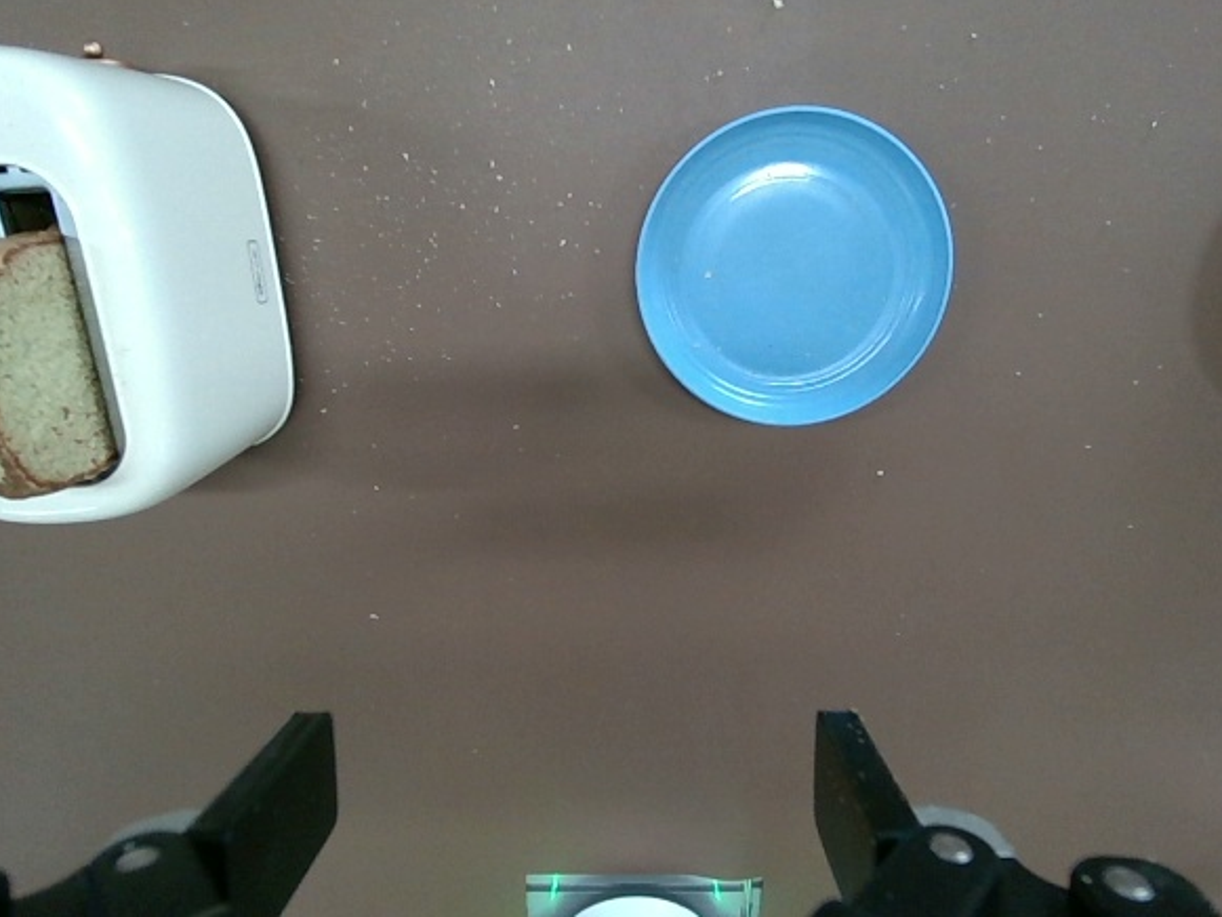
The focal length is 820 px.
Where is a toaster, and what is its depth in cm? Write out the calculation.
Position in the image: (129, 158)
Edges: (113, 64), (129, 512)
Span in the image = sqrt((129 - 113)^2 + (512 - 64)^2) = 448 px
True span: about 21.9 cm
Depth = focal length * true span / span in the image = 820 * 21.9 / 448 = 40.1 cm
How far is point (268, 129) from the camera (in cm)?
50.1
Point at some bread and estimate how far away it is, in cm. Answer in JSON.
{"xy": [30, 432], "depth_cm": 33.7}
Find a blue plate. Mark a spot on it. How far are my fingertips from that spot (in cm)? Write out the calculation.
Where the fingertips would meet: at (578, 729), depth: about 16.4 cm
Blue plate: at (798, 245), depth: about 52.0 cm
Forward = object depth - fingertip depth = 52.0 - 16.4 = 35.6 cm
Right of the fingertips: about 11.8 cm
Down from the fingertips: about -17.4 cm
Distance = sqrt(forward^2 + right^2 + down^2) = sqrt(35.6^2 + 11.8^2 + (-17.4)^2) = 41.3 cm
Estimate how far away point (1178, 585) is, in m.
0.597
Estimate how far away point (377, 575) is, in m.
0.587
